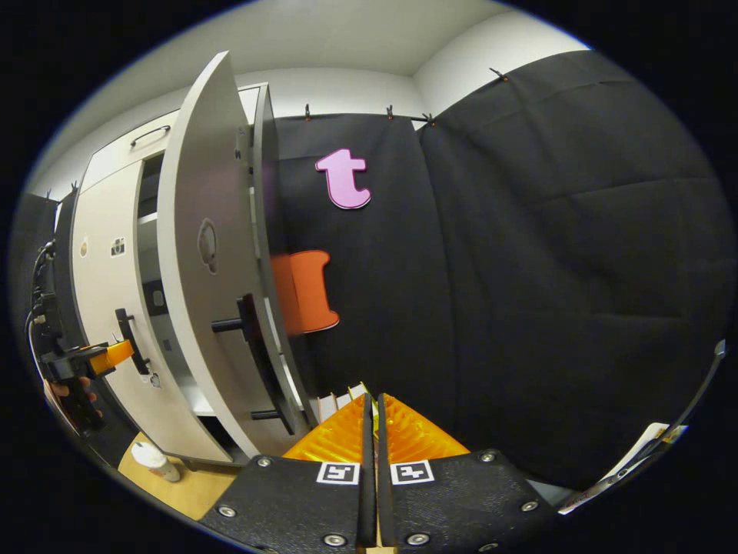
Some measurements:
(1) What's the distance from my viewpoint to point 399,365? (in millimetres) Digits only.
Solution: 470
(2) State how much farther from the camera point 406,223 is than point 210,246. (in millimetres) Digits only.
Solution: 401
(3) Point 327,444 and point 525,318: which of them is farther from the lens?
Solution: point 525,318
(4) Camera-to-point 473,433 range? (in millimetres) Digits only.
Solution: 430
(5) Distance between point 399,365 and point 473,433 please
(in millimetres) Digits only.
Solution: 284
